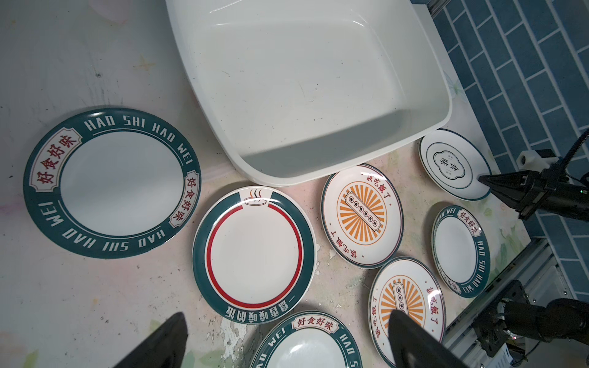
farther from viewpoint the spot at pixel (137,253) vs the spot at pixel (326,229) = the spot at pixel (326,229)
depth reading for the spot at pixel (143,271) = 26.4 cm
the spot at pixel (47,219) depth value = 23.1 cm
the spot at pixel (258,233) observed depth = 31.8 cm
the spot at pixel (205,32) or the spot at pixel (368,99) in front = the spot at pixel (205,32)
